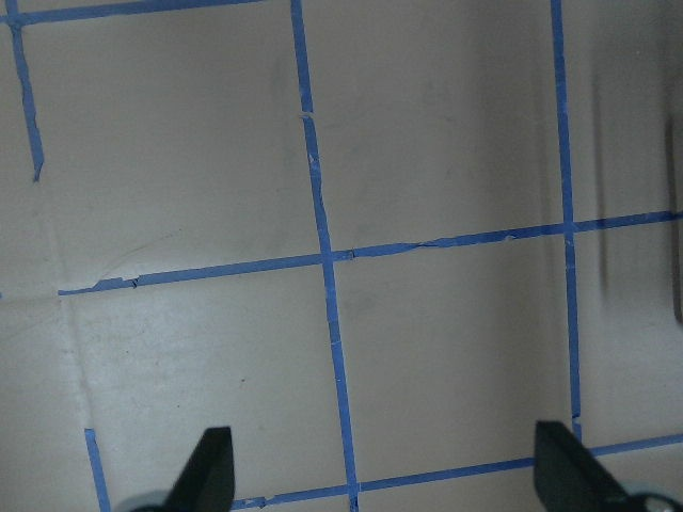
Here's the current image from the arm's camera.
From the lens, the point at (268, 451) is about 493 millimetres away.
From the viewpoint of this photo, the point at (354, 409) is 494 millimetres away.
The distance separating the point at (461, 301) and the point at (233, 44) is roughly 318 millimetres.
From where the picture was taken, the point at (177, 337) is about 471 millimetres away.
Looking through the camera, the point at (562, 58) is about 460 millimetres away.
